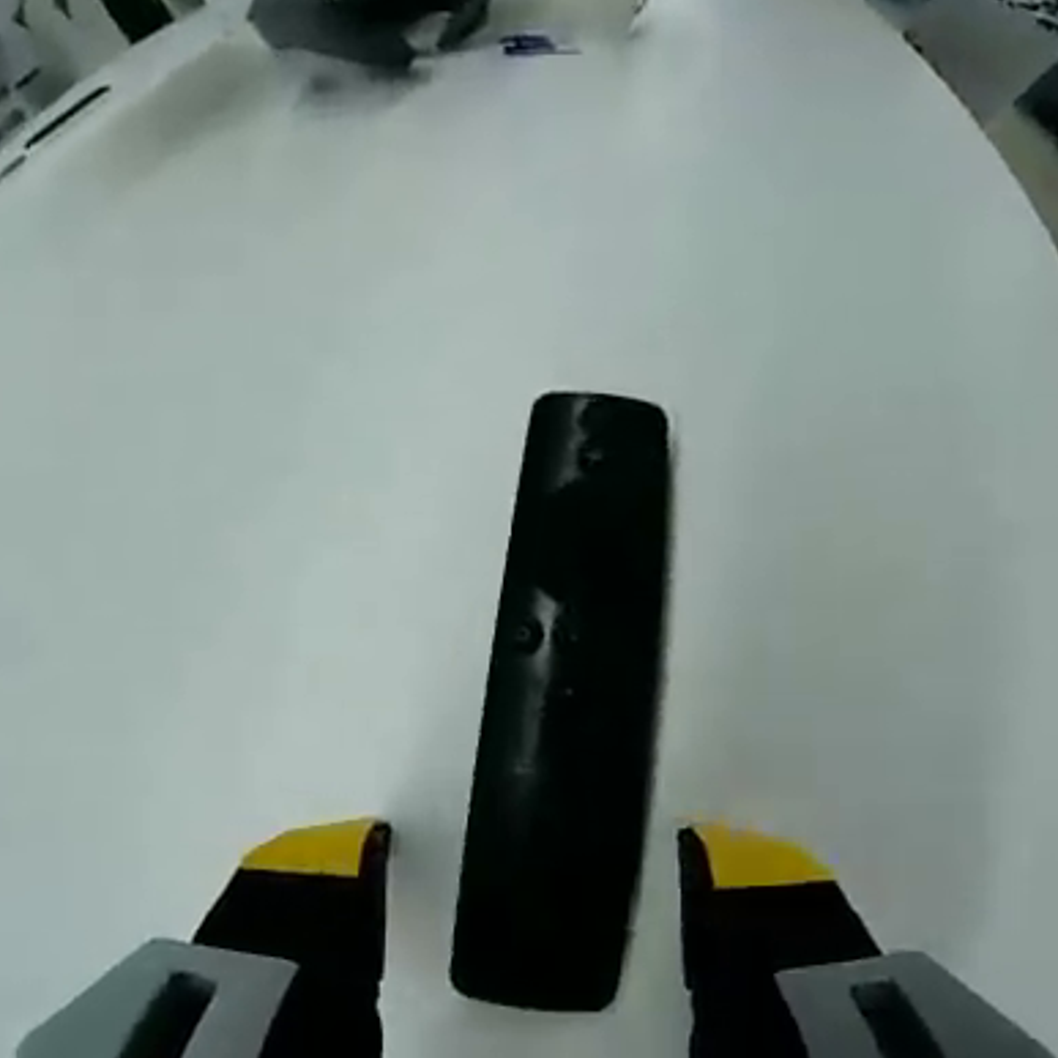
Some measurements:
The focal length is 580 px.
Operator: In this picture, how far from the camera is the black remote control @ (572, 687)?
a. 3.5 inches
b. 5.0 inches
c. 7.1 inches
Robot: b
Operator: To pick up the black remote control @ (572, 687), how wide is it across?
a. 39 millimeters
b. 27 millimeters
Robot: a
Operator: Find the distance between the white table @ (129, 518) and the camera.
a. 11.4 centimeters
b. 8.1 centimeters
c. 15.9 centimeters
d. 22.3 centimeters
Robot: c
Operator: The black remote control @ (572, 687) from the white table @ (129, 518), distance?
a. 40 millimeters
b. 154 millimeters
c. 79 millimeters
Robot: b
